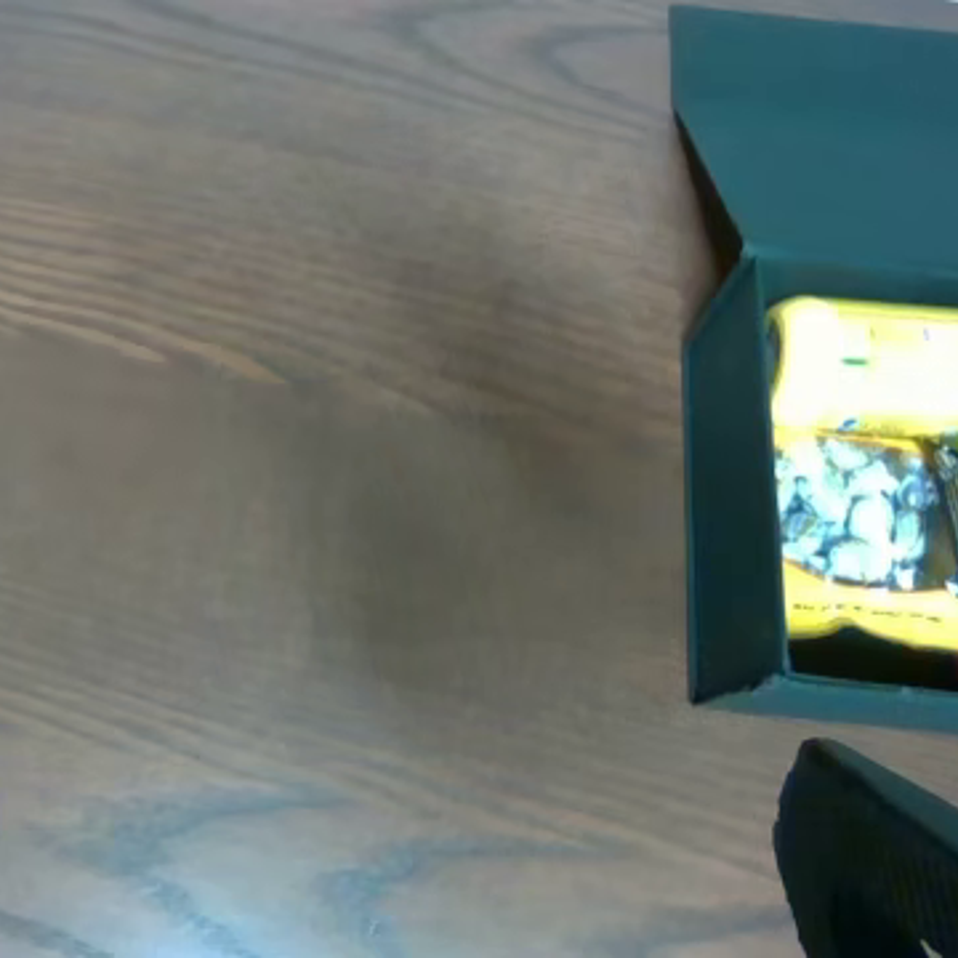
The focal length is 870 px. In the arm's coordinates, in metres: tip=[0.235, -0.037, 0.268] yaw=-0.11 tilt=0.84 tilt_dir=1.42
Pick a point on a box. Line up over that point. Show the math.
Box: pixel (882, 195)
Going straight down, the gripper lands at: (342, 818)
Offset right in the image: about 0.256 m
Offset up in the image: about 0.285 m
Image right, in the arm's axes = (cos(yaw), sin(yaw)) = (cos(-0.11), sin(-0.11)) = (0.994, -0.110)
Image up, in the arm's axes = (-sin(yaw), cos(yaw)) = (0.110, 0.994)
Move = offset right * image right + offset up * image up = 0.256 * (0.994, -0.110) + 0.285 * (0.110, 0.994) = (0.286, 0.255) m
Goal = tip + move = (0.235, -0.037) + (0.286, 0.255) = (0.521, 0.218) m
Distance to move = sqrt(0.286^2 + 0.255^2) = 0.383 m
Lined up to begin with (within 0.02 m)? 0.383 >= 0.02, so no
